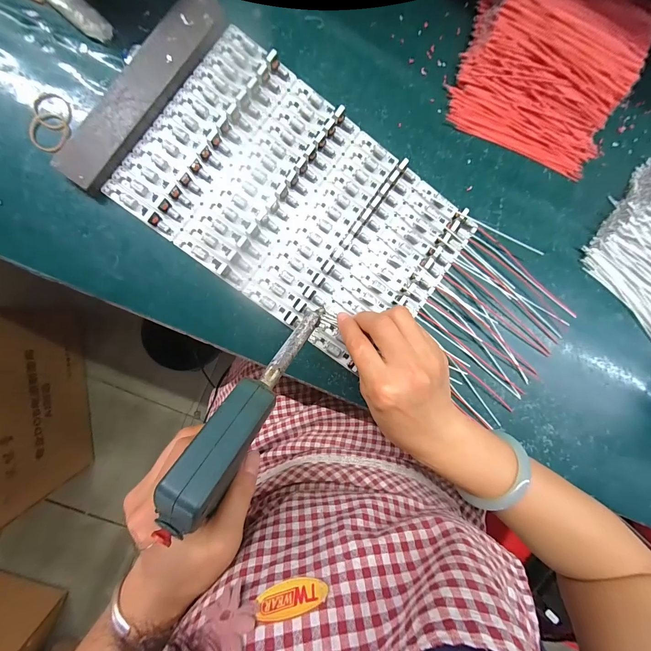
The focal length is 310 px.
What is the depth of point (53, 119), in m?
0.257
